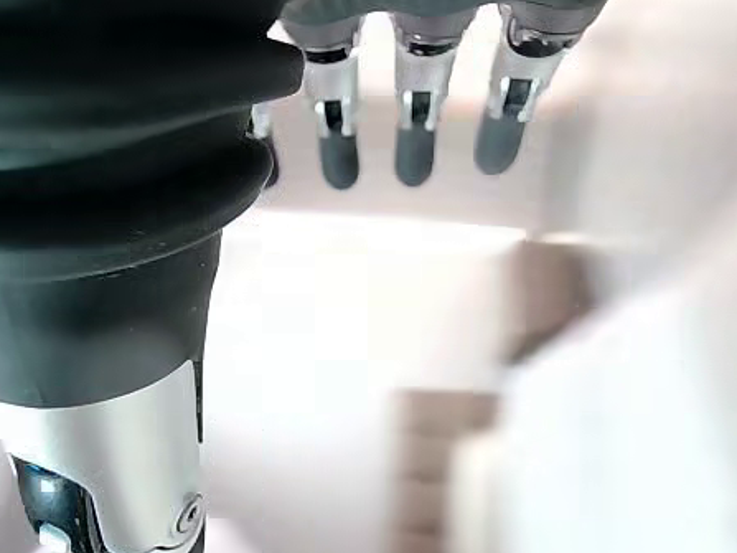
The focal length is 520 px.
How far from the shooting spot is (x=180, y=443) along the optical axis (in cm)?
9.4

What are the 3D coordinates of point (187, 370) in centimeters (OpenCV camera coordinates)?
(-3.1, 1.6, 8.8)

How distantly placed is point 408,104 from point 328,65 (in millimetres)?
34

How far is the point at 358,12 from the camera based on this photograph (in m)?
0.107

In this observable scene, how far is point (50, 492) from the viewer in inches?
3.41

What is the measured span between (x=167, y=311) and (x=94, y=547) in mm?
53

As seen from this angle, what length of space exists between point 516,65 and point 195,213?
12.1cm

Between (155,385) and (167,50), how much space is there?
2.06 inches

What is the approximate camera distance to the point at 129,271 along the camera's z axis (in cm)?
6.9

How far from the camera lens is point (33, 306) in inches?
2.62

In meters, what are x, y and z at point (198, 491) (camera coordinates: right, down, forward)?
(-0.036, 0.045, 0.106)

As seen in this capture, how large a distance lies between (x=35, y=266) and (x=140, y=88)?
0.081ft

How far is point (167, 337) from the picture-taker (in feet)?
0.261

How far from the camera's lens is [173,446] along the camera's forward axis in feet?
0.305

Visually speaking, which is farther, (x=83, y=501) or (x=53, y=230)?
(x=83, y=501)

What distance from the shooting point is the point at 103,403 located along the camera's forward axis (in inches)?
3.14

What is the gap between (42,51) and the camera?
0.049m

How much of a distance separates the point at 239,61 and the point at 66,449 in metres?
0.067

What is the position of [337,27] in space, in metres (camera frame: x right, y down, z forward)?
(-0.008, -0.065, 0.140)

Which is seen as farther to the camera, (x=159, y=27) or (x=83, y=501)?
(x=83, y=501)
